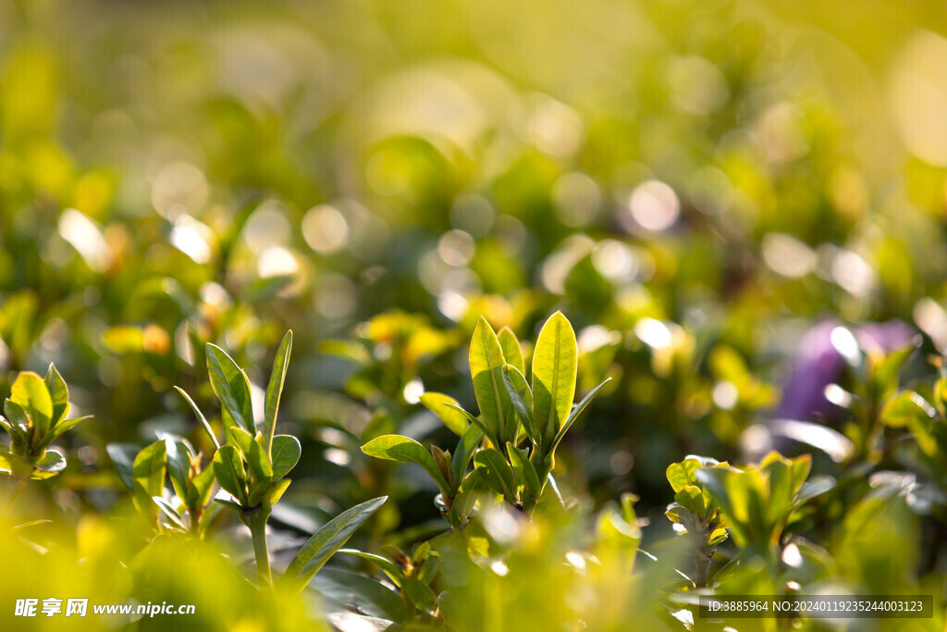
Prompt: Is the green leaf at (554,374)'s width under 0.025 m? (yes/no)
Response: Yes

Prompt: Now find how far the green leaf at (554,374) is from the green stem at (260,543). Use metres. Round it. Just the number.
Response: 0.09

Prompt: What's the depth of the dark green leaf at (325,545) in this frame in metres? Round it. Just the number.
Response: 0.29

Prompt: Measure the dark green leaf at (325,545) for me, longest side. Use metres. Round it. Just the number.
Response: 0.04

